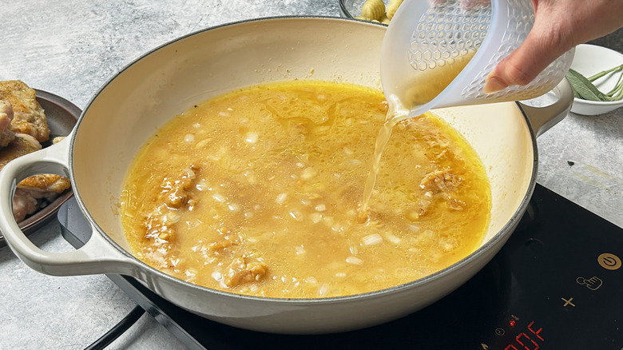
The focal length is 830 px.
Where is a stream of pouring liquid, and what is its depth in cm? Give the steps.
Location: (400, 112)
Edge pixels: (359, 217), (474, 49)
Apparent size = √((474 − 359)² + (217 − 49)²) = 204 px
Real size ≈ 13.7 cm
Depth = focal length × real size / apparent size = 830 × 13.7 / 204 = 55.7 cm
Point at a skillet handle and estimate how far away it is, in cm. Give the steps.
Location: (551, 110)
Edge pixels: (531, 125), (572, 89)
Apparent size = √((572 − 531)² + (125 − 89)²) = 55 px
Real size ≈ 3.5 cm
Depth = focal length × real size / apparent size = 830 × 3.5 / 55 = 52.8 cm
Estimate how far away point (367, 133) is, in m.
0.624
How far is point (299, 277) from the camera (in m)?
0.507
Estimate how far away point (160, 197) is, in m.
0.564
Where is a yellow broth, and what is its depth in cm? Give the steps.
Location: (303, 192)
Edge pixels: (124, 192), (488, 196)
Apparent size = √((488 − 124)² + (196 − 192)²) = 364 px
Real size ≈ 24.8 cm
Depth = focal length × real size / apparent size = 830 × 24.8 / 364 = 56.5 cm
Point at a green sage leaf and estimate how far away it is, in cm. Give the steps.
Location: (585, 87)
Edge pixels: (567, 73), (603, 101)
Apparent size = √((603 − 567)² + (101 − 73)²) = 46 px
Real size ≈ 3.6 cm
Depth = focal length × real size / apparent size = 830 × 3.6 / 46 = 65.0 cm
